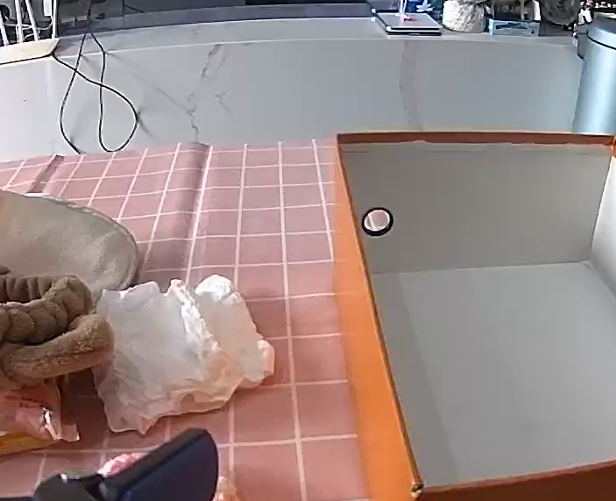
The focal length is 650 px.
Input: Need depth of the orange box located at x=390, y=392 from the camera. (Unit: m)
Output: 0.225 meters
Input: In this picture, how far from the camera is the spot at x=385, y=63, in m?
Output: 1.595 meters
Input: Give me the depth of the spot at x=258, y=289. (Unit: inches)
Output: 19.2 inches
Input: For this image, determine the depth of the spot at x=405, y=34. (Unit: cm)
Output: 160.9 centimeters
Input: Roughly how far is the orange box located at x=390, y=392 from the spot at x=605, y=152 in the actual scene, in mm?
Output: 315 millimeters
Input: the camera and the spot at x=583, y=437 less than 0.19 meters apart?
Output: no
